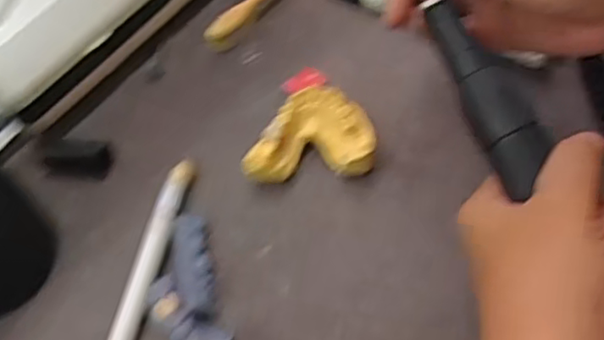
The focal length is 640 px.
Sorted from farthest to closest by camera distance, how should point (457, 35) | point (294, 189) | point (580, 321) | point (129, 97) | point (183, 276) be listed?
point (129, 97) > point (294, 189) > point (183, 276) > point (457, 35) > point (580, 321)

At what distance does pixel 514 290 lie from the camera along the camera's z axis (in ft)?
0.767

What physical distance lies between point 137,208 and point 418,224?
0.154m

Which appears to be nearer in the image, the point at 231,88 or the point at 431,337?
the point at 431,337

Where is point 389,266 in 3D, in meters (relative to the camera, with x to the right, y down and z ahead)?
(0.043, 0.048, 0.321)

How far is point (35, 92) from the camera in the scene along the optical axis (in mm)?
371

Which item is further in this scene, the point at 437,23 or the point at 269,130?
the point at 269,130

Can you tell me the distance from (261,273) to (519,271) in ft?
0.461

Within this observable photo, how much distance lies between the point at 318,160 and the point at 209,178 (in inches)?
2.46

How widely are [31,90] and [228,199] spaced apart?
0.130m

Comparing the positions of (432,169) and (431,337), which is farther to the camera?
(432,169)

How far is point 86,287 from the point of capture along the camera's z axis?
0.333m

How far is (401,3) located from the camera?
0.969ft

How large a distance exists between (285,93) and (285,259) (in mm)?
109

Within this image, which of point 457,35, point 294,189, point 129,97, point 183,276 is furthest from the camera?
point 129,97

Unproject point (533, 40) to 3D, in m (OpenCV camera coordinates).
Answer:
(0.115, -0.065, 0.316)

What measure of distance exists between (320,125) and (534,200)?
0.443 ft

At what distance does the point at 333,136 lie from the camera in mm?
350

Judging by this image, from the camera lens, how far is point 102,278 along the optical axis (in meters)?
0.335

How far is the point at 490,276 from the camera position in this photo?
240mm

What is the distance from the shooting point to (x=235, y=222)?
348 millimetres

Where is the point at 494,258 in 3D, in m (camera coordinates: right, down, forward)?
(0.072, 0.033, 0.241)

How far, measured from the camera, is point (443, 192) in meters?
0.330
